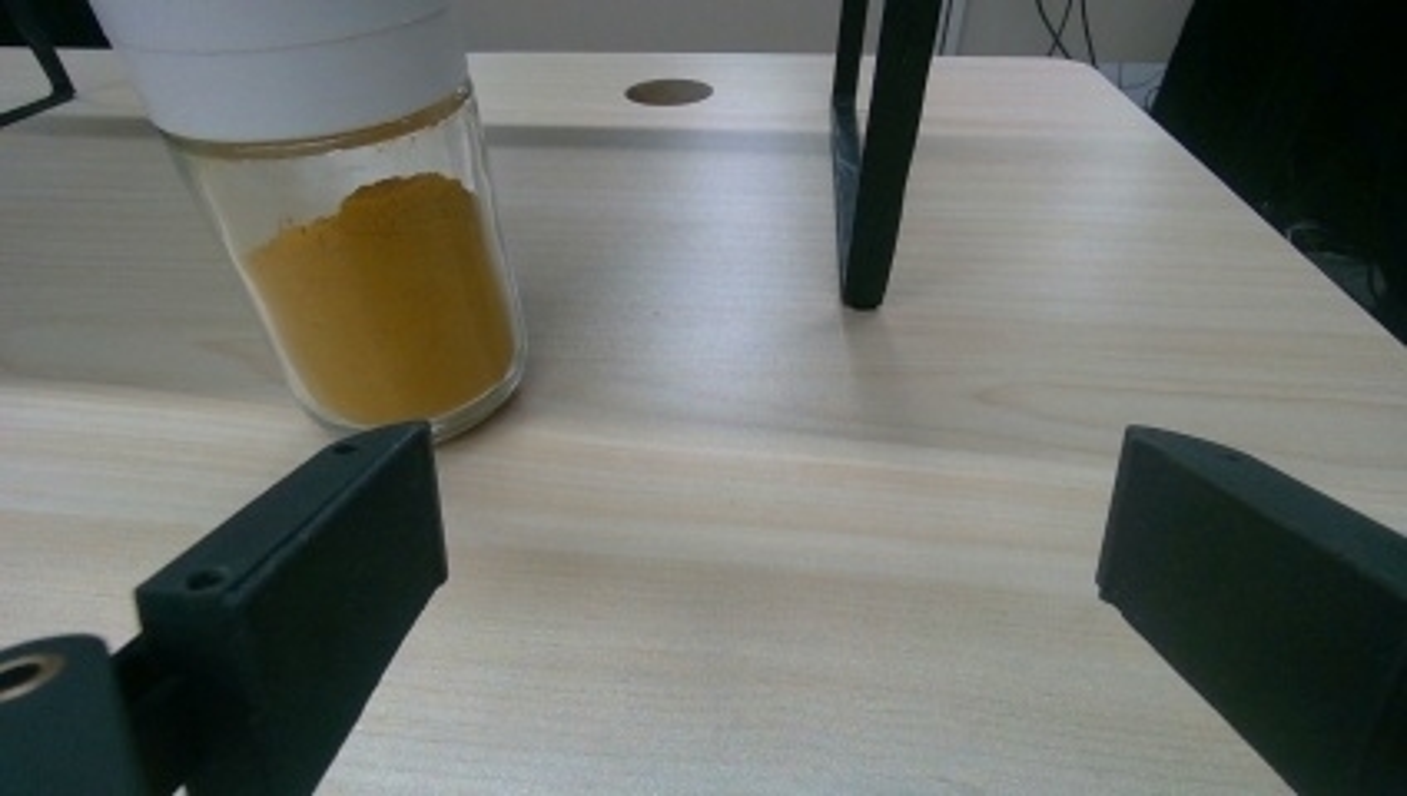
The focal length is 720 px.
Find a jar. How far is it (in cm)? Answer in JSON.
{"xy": [306, 91], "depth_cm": 12.6}
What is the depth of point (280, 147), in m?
0.130
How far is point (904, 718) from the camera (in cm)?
12.6
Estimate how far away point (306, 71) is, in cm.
12.4
